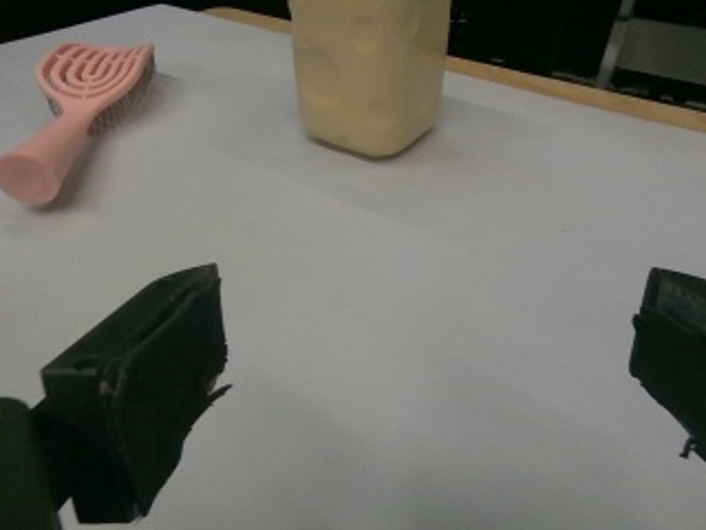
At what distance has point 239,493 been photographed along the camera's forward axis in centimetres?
16.3

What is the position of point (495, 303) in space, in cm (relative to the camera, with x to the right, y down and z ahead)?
(6.8, 1.8, 22.4)

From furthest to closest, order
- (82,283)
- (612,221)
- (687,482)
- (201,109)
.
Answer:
(201,109)
(612,221)
(82,283)
(687,482)

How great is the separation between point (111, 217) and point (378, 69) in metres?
0.176

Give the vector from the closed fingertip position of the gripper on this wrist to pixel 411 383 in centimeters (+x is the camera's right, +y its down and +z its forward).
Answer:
(0.9, 4.1, 8.1)

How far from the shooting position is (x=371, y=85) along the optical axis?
0.284 m

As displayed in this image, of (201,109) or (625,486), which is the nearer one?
(625,486)

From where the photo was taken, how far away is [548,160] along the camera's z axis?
1.056ft

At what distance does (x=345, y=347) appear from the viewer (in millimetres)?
208

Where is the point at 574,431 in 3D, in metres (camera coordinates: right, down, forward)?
(0.083, 0.062, 0.174)

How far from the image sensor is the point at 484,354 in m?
0.202

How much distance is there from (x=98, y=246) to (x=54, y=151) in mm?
67

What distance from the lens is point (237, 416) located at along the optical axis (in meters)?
0.185

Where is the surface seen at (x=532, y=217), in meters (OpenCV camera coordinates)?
(0.104, -0.028, 0.272)

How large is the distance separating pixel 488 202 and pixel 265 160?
5.91 inches

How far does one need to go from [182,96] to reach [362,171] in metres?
0.196

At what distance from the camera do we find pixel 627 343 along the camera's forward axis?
203 millimetres

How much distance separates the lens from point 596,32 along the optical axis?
1.480 m

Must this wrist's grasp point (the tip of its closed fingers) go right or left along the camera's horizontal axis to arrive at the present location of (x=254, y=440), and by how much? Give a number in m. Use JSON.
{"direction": "left", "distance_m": 0.051}

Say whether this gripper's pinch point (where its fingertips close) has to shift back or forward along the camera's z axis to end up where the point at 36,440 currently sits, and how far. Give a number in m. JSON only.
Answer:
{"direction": "back", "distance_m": 0.055}

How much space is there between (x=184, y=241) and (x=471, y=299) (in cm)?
15.5

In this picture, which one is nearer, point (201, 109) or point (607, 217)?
point (607, 217)

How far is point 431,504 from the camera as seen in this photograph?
158 mm

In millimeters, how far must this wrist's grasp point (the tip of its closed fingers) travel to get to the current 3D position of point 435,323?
108

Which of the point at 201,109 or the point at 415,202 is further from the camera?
the point at 201,109

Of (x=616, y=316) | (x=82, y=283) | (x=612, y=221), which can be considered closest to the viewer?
(x=616, y=316)

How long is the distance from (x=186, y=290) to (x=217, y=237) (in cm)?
19.3
